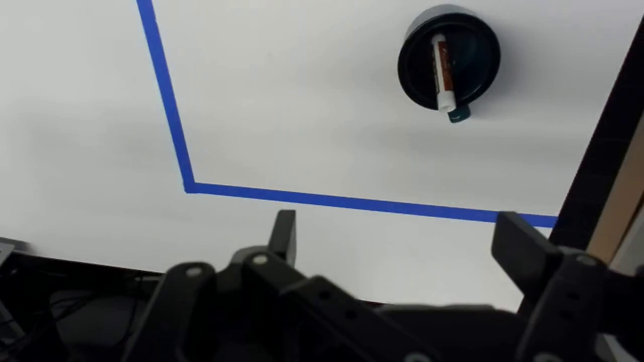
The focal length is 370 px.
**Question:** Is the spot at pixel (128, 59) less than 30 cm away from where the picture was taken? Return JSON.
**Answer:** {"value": false}

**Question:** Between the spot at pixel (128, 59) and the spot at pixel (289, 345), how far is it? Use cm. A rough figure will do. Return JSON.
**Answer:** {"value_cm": 59}

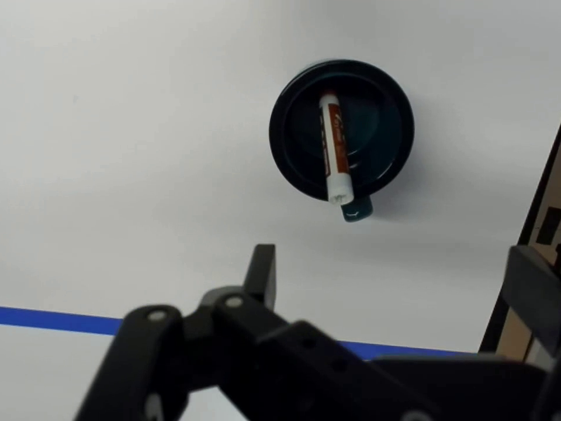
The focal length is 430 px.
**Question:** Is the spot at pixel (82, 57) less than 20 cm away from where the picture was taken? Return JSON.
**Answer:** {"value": false}

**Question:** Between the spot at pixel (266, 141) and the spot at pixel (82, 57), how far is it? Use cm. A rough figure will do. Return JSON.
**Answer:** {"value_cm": 17}

